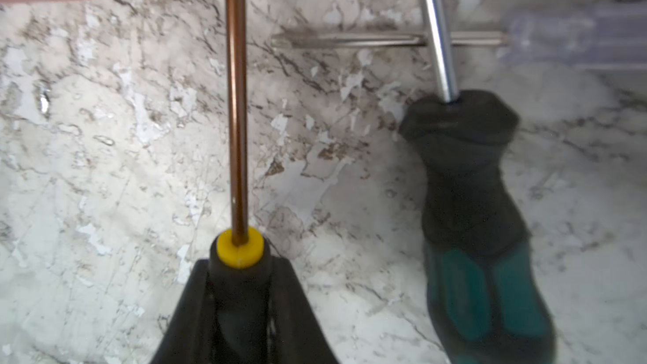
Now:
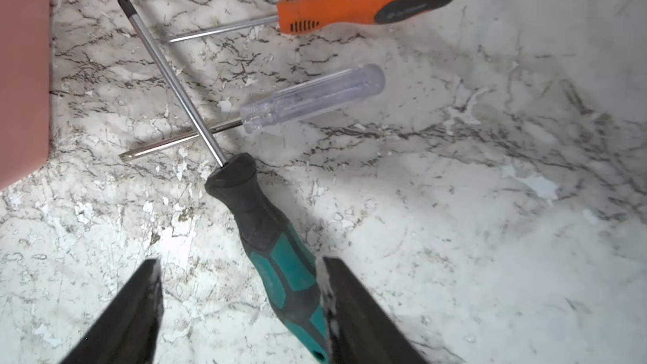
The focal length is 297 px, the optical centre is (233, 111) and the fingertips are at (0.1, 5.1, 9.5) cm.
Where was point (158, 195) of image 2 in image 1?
[300, 111]
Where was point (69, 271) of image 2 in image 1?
[142, 172]
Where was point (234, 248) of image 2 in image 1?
[386, 219]
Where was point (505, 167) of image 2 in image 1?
out of view
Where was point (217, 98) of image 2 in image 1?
out of view
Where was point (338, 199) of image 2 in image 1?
[581, 205]
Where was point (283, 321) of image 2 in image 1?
[452, 348]
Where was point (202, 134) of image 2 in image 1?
[436, 42]
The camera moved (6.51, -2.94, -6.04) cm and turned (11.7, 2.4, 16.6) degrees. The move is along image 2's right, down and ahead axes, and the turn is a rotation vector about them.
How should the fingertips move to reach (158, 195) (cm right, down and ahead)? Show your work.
In image 1: (300, 111)
Lens distortion: small
Corrected for the turn = (300, 111) rotated by (-11.7, -2.4, -16.6) degrees = (294, 154)
Disparity in x = 294 - 158 = 136 px
Pixels from centre = 294 - 233 = 61 px
Depth = (focal length · move right - pixels from centre · move ahead) / disparity = (297 · 6.51 - 61 · (-6.04)) / 136 = (1933.47 - (-368.44)) / 136 = 2301.91 / 136 = 16.9 cm
Right of the camera ≈ -4.3 cm
Down from the camera ≈ 4.5 cm
Offset = (right, down, depth) - fingertips = (-4.3, 4.5, 16.9) - (0.1, 5.1, 9.5) = (-4.4, -0.6, 7.4) cm
Between the fingers? no
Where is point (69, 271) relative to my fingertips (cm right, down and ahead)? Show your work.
In image 1: (142, 172)
Lens distortion: small
Corrected for the turn = (142, 172) rotated by (-11.7, -2.4, -16.6) degrees = (153, 268)
Disparity in x = 153 - 69 = 84 px
Pixels from centre = 153 - 233 = -80 px
Depth = (focal length · move right - pixels from centre · move ahead) / disparity = (297 · 6.51 - (-80) · (-6.04)) / 84 = (1933.47 - 483.2) / 84 = 1450.27 / 84 = 17.3 cm
Right of the camera ≈ -9.6 cm
Down from the camera ≈ 8.8 cm
Offset = (right, down, depth) - fingertips = (-9.6, 8.8, 17.3) - (0.1, 5.1, 9.5) = (-9.7, 3.7, 7.8) cm
Between the fingers? no
